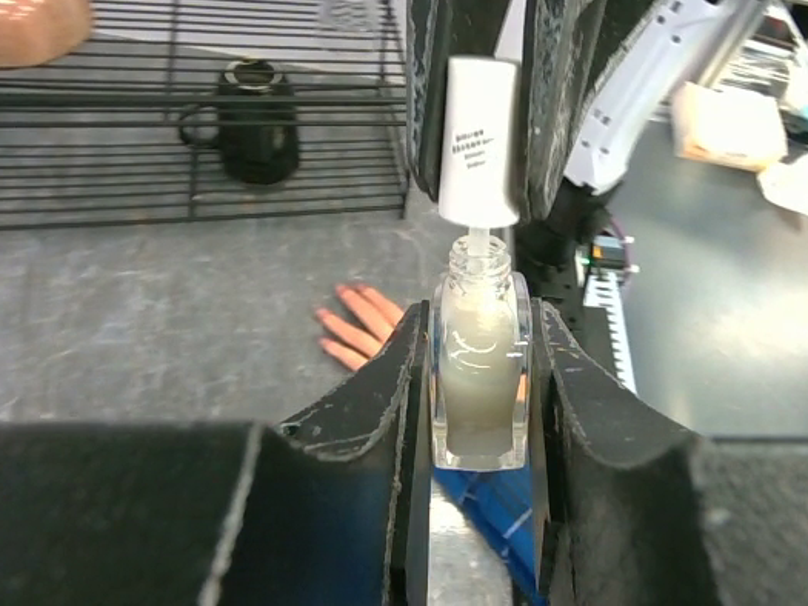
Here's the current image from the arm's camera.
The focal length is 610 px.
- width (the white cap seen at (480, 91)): 13 mm
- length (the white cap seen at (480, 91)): 31 mm
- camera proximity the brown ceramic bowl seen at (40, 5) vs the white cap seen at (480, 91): the white cap
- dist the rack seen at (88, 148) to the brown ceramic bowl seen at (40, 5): 184 mm
